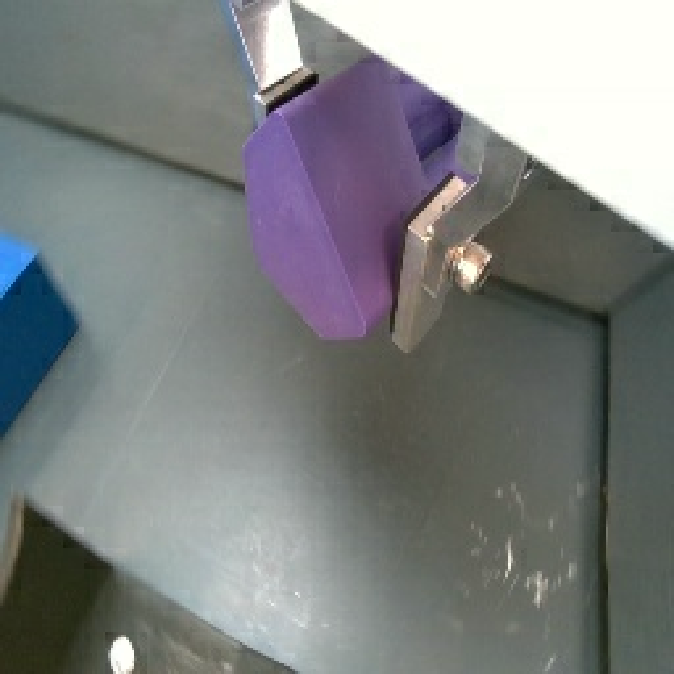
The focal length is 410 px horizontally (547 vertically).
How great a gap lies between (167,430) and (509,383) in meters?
0.202

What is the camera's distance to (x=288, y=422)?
9.28 inches

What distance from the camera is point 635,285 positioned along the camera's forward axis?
0.247 meters

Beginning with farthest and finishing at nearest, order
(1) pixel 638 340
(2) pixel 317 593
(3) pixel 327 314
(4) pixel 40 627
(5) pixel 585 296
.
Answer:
(5) pixel 585 296 → (1) pixel 638 340 → (2) pixel 317 593 → (4) pixel 40 627 → (3) pixel 327 314

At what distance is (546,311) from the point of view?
0.267 m

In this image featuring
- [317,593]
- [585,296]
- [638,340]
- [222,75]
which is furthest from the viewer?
[222,75]

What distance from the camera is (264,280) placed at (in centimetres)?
28.4

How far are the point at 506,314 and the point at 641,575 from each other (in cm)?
12.7

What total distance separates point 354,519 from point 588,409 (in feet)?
0.475

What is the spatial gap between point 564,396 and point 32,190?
0.406 metres

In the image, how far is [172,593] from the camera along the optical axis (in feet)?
0.644

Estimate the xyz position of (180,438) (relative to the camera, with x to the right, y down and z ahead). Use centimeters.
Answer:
(-8.4, 4.3, 23.2)

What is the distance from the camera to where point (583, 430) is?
230 mm

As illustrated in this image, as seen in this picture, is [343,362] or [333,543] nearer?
[333,543]

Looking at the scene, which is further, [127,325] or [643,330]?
[127,325]

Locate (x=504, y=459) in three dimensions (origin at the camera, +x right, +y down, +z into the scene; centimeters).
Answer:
(9.6, 5.0, 22.3)

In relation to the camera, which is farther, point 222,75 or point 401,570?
point 222,75

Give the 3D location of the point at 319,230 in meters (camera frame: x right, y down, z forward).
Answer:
(-0.003, -0.023, 0.118)

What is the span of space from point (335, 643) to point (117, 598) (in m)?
0.102

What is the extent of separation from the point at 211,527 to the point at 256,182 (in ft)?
0.457

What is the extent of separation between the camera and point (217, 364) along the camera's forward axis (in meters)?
0.254

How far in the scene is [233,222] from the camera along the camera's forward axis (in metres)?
0.309

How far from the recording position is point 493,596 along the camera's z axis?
194 mm
